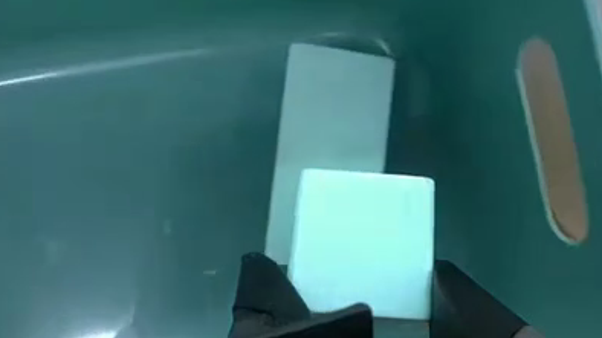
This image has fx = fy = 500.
- What's the z-distance of pixel (45, 86) from the camera?
- Around 16.3 centimetres.
- Could you tell me how far apart pixel (28, 92) and pixel (364, 280) really are?
- About 12.3 centimetres.
- Compared with pixel (414, 78), is pixel (364, 280) farther from the camera?
- no
- what is distance between pixel (420, 159) and pixel (269, 92)
- Roughly 5.4 centimetres in a straight line.
- What is the distance between the camera and pixel (420, 159)?
- That's 16.1 centimetres.
